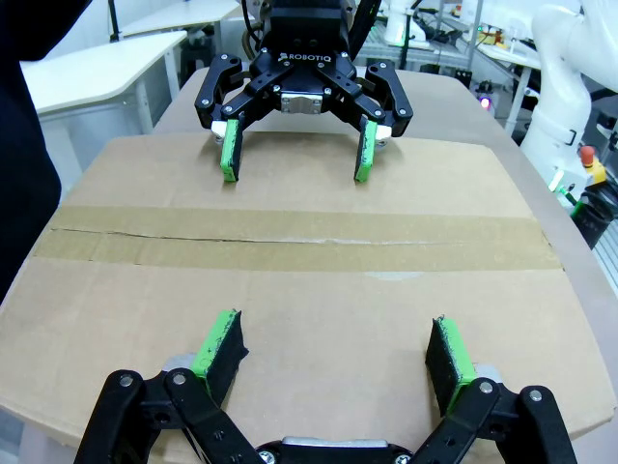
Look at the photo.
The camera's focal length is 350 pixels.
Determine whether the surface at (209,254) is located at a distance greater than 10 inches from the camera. no
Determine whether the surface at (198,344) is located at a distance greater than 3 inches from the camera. yes
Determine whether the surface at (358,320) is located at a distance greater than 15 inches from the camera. no
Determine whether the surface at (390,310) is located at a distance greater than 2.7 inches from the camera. yes
